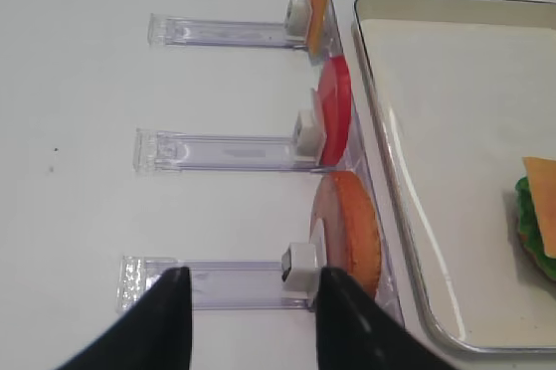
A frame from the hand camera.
[request] Along the gripper's pointing direction, how far is the fingertip plane from the thin pale orange cheese at x=548, y=176 in centimeters? Leave out the unit.
[reply] 21.8
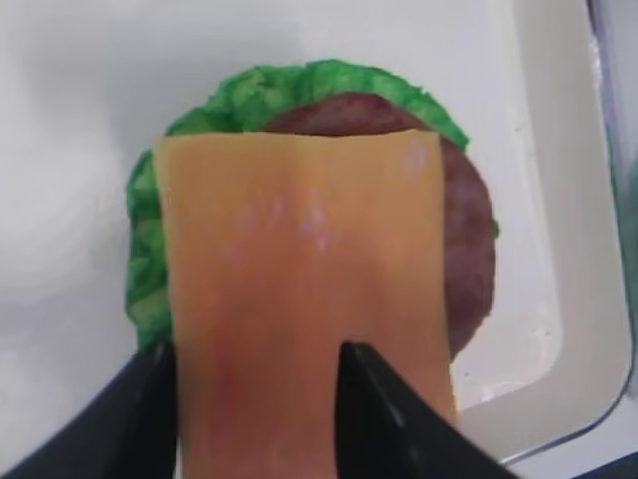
[request] Along the gripper's pointing direction, how far is the fingertip plane from the white tray at x=13, y=69 in centimeters? Leave out the unit.
[reply] 8.2
